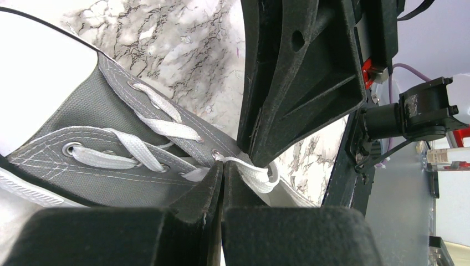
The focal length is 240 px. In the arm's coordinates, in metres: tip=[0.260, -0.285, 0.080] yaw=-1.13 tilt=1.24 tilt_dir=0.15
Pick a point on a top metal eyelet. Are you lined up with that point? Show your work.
Top metal eyelet: pixel (67, 148)
Going straight down, the gripper lands at: (174, 174)
Error right in the picture ~ -0.079 m
Error up in the picture ~ 0.005 m
Picture right, in the arm's axes = (cos(yaw), sin(yaw)) = (cos(-1.13), sin(-1.13)) = (0.427, -0.904)
Picture up, in the arm's axes = (-sin(yaw), cos(yaw)) = (0.904, 0.427)
Move = error right * picture right + error up * picture up = -0.079 * (0.427, -0.904) + 0.005 * (0.904, 0.427) = (-0.029, 0.074) m
Goal = tip + move = (0.260, -0.285) + (-0.029, 0.074) = (0.231, -0.211) m
Length of the move = sqrt((-0.029)**2 + 0.074**2) = 0.079 m
Lined up (within 0.02 m)? 0.079 >= 0.02, so no
